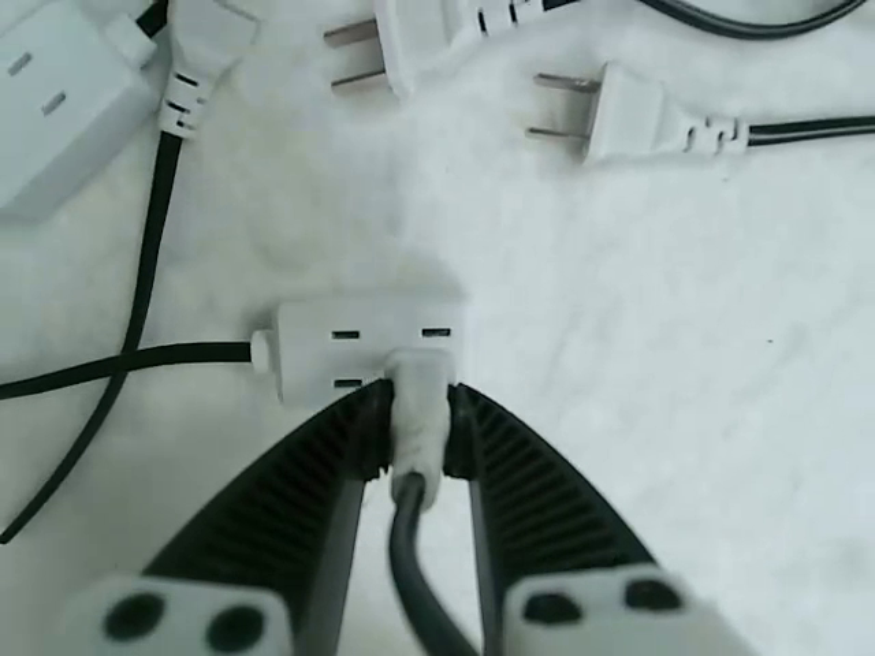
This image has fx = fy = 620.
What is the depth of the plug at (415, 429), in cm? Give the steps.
Real size ≈ 1.2 cm
Opposite edges: (390, 429), (450, 429)
Size in pixels = 450 - 390 = 60 px
Depth = focal length · real size / size in pixels = 620 · 1.2 / 60 = 12.4 cm
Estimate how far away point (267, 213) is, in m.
0.17
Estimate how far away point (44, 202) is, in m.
0.16
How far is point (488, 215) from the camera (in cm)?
16.3
